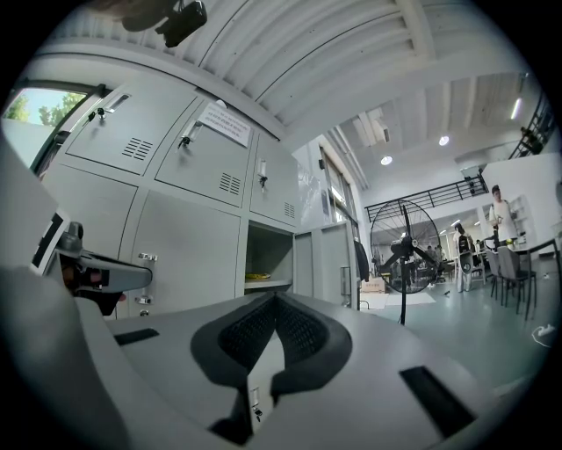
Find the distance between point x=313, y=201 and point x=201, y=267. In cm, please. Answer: It's about 82.8 centimetres.
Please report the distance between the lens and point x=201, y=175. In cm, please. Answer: About 33.2 centimetres.
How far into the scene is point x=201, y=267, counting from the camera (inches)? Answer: Point x=201, y=267 sits about 10.7 inches away.
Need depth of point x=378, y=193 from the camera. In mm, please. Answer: Approximately 4539 millimetres.
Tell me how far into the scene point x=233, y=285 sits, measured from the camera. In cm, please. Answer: It's roughly 31.1 centimetres from the lens.
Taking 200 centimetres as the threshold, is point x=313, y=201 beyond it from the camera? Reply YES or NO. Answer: NO
